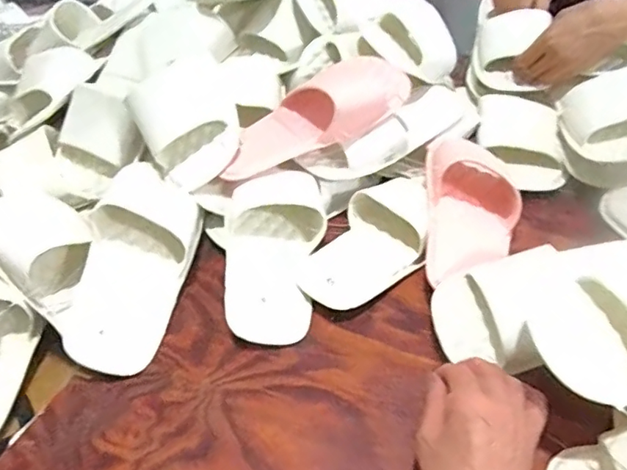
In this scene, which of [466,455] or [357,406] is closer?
[466,455]

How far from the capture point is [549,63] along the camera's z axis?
69.5 cm

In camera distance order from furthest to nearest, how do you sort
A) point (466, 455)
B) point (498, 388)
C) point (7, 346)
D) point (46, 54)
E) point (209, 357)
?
1. point (46, 54)
2. point (7, 346)
3. point (209, 357)
4. point (498, 388)
5. point (466, 455)

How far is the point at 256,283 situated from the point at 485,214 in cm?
25.1

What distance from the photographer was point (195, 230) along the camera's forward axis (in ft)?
1.86

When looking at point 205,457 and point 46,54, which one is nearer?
point 205,457

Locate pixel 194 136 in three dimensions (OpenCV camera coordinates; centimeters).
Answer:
(-12.6, -10.4, 58.2)

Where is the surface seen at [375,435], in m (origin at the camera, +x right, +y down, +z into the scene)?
(0.048, 0.154, 0.423)

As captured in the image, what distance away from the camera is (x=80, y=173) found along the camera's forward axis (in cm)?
64.2

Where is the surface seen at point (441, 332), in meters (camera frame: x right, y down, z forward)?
(0.109, 0.083, 0.468)

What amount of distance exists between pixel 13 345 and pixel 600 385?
51.4cm

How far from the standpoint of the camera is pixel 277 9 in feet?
2.37

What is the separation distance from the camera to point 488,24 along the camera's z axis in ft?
2.63

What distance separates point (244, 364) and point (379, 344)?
0.12m

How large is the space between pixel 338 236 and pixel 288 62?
265 mm

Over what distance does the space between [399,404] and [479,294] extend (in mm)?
122

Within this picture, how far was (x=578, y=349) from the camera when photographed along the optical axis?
0.39 metres

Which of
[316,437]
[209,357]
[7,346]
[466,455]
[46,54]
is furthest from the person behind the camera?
[46,54]

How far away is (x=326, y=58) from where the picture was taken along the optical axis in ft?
2.22

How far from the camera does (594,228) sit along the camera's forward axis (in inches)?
23.09

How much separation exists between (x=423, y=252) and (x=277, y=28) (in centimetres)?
37.6

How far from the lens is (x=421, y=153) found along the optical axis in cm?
65.8

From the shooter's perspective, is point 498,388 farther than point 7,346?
No
